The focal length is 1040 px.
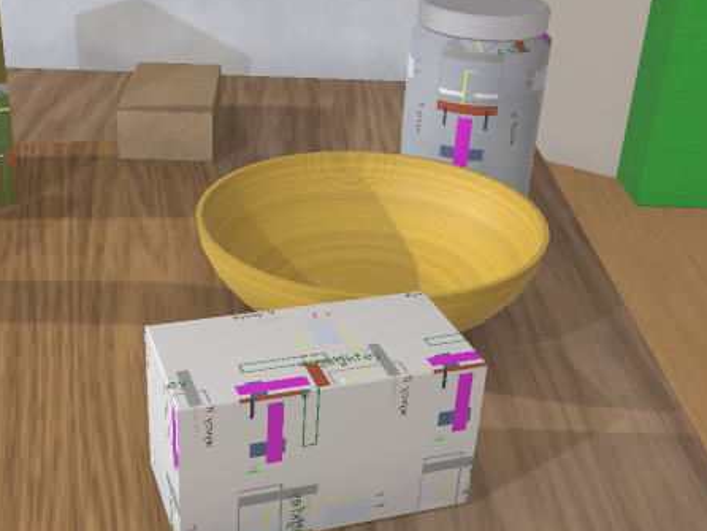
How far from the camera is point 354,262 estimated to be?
62.0 cm

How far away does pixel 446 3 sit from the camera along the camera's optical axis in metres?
0.626

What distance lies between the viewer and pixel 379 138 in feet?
2.736

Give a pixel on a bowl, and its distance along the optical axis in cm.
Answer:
(371, 233), 63.6 cm

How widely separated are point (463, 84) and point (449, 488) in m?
0.276

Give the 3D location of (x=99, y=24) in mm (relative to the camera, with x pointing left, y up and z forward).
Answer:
(231, 218, 938)

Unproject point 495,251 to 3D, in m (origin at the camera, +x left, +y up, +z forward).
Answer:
(-0.081, 0.008, 0.597)

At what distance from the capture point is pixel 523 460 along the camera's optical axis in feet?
1.537

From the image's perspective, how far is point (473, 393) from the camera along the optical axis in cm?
40.8

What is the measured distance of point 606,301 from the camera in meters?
0.609

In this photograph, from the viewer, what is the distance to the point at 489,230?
0.608 metres

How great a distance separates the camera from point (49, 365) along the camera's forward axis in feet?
1.667
